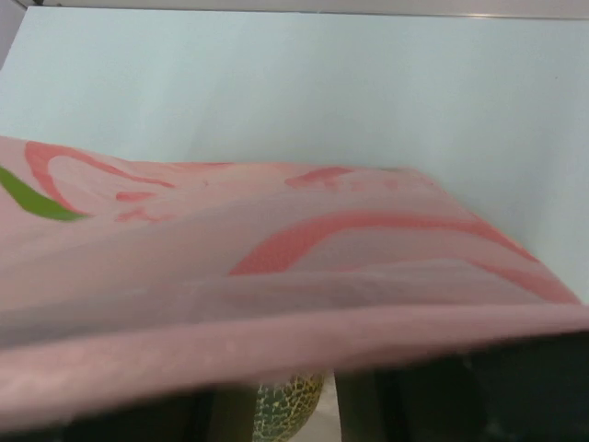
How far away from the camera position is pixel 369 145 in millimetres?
290

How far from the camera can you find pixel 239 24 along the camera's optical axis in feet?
1.201

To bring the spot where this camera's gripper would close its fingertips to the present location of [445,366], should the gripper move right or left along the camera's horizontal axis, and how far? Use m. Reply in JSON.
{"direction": "right", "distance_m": 0.017}

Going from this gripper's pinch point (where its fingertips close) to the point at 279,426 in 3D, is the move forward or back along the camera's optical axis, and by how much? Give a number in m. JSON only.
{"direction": "forward", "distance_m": 0.025}

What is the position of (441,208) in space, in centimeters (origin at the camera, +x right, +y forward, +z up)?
(10.4, 25.7, 0.8)

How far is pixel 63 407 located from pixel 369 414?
2.20 inches

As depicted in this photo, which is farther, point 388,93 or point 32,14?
point 32,14

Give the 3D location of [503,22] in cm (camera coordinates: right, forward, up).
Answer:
(16.5, 28.1, 15.4)

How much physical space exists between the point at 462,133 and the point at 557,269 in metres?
0.114

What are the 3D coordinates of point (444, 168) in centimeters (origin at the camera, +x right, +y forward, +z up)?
(11.1, 26.6, 3.7)

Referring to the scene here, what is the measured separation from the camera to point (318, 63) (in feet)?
1.066

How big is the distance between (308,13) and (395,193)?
0.677 ft

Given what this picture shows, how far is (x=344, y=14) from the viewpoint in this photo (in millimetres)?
331

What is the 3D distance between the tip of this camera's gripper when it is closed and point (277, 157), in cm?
17.8

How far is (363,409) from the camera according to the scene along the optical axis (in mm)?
70

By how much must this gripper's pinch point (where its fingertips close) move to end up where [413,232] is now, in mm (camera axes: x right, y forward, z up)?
(83, 100, 8)

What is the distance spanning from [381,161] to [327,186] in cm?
4.7

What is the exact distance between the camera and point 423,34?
0.983 ft

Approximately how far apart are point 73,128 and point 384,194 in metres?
0.357

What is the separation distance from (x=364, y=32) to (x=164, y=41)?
220mm

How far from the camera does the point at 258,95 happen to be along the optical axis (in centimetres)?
33.7

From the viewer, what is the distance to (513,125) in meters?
0.259

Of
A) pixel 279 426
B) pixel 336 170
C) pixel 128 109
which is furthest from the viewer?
pixel 128 109

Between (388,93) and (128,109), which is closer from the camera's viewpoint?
(388,93)

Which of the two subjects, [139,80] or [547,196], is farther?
[139,80]

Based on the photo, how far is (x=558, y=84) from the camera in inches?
10.08

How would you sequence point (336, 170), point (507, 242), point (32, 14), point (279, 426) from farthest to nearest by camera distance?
1. point (32, 14)
2. point (336, 170)
3. point (507, 242)
4. point (279, 426)
